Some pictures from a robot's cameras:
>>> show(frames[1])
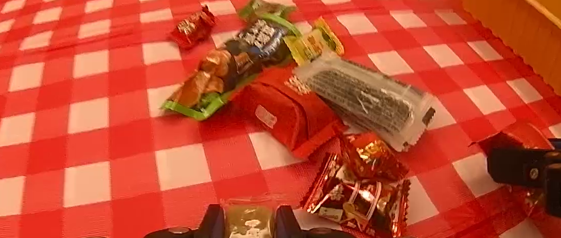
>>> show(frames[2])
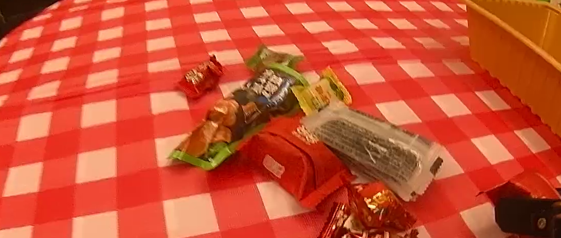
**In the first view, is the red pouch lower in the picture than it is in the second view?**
No.

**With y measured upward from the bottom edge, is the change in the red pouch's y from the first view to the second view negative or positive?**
Negative.

